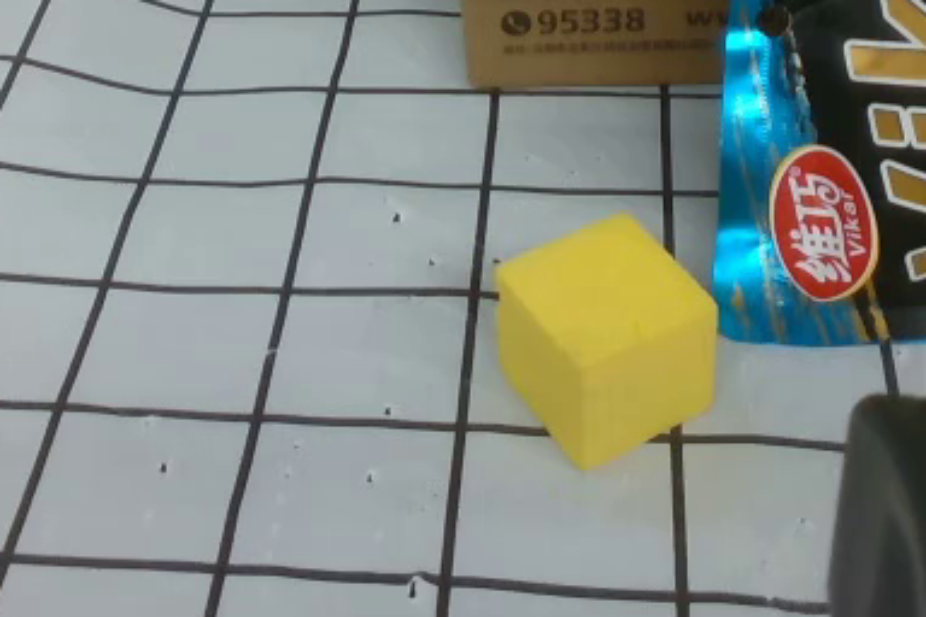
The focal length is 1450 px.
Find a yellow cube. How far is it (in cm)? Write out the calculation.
Position in the image: (606, 338)
Opposite edges: (560, 239), (658, 435)
Span in pixels = √((658 − 560)² + (435 − 239)²) = 219 px
Actual span ≈ 5.0 cm
Distance = focal length × actual span / span in pixels = 1450 × 5.0 / 219 = 33.1 cm
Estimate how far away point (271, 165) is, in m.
0.431
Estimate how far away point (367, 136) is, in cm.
43.5
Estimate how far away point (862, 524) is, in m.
0.108
